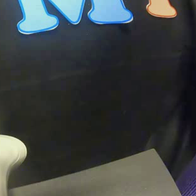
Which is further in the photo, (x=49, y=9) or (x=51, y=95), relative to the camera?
(x=51, y=95)

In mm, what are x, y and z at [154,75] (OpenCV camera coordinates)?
(243, -115, 829)

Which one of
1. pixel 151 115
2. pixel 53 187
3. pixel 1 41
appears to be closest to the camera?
pixel 53 187

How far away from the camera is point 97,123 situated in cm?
79.6

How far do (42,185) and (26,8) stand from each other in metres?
0.517

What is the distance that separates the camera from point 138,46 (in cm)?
71.9

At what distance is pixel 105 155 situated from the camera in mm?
928

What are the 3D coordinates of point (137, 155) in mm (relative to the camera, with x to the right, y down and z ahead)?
(45, 64, 213)

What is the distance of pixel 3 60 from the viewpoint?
530 mm

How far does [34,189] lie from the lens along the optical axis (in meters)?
0.159

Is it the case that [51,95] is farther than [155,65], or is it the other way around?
[155,65]

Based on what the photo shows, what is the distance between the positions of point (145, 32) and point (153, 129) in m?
0.535

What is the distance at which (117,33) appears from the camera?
65.6 cm

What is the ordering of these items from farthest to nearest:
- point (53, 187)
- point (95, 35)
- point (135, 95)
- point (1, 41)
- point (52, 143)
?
point (135, 95), point (52, 143), point (95, 35), point (1, 41), point (53, 187)

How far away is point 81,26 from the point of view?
59.3 cm

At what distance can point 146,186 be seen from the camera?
0.606 ft

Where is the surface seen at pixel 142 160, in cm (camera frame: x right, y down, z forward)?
(5.1, 6.8, 20.8)

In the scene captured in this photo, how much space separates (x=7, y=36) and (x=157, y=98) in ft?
2.154

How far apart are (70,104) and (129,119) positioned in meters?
0.306

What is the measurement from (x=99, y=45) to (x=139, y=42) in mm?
166

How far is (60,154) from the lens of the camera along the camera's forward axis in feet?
2.535

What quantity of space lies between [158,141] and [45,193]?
2.844 ft

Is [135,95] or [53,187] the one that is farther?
[135,95]
